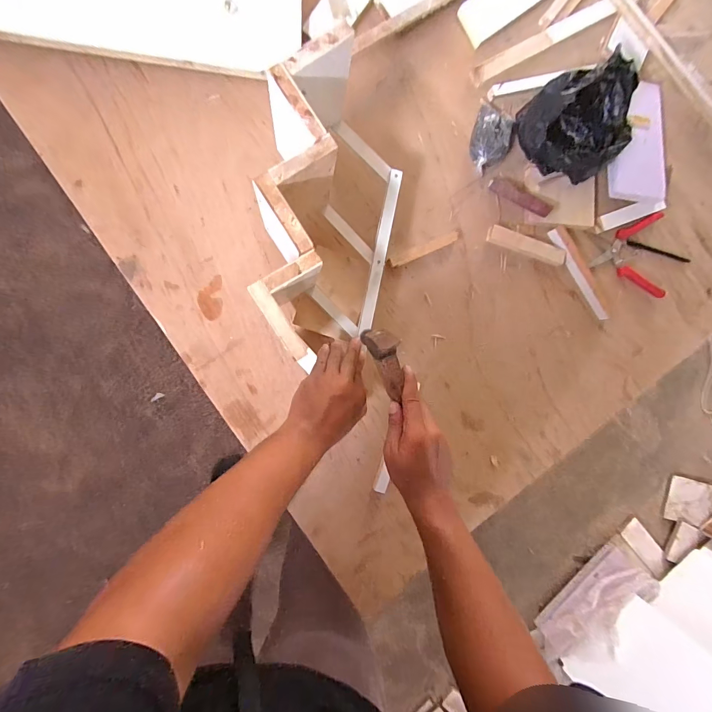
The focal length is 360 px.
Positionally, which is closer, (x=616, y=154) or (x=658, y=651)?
(x=616, y=154)

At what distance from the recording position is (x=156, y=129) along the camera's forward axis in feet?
1.706

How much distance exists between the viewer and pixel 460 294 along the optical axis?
1.985 feet

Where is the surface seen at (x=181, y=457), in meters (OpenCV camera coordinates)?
(-0.589, 0.344, 1.223)

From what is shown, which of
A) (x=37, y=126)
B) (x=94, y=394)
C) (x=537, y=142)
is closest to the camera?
(x=37, y=126)

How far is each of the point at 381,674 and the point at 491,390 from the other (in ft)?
4.385

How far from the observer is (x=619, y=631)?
4.208 ft

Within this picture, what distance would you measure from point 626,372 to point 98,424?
1.404 metres

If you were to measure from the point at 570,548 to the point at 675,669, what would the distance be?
42.3 centimetres

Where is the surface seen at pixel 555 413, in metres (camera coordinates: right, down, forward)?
(0.348, 0.099, 0.631)

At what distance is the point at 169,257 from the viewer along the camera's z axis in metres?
0.527

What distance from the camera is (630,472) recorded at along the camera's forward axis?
147.9 centimetres

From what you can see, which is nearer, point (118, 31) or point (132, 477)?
point (118, 31)

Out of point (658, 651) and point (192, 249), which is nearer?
point (192, 249)

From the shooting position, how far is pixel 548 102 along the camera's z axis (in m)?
0.558

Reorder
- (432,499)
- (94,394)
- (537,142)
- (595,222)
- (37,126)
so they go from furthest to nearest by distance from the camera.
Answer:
1. (94,394)
2. (595,222)
3. (537,142)
4. (37,126)
5. (432,499)

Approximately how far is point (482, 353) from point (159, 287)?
0.512m

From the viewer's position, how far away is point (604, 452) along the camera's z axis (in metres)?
1.488

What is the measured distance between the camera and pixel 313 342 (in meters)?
0.547

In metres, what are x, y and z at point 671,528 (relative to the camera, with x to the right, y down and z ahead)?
(1.248, 0.684, 1.433)

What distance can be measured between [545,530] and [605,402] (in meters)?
1.069

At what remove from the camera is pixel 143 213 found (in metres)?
0.520

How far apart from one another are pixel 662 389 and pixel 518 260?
148.6 cm
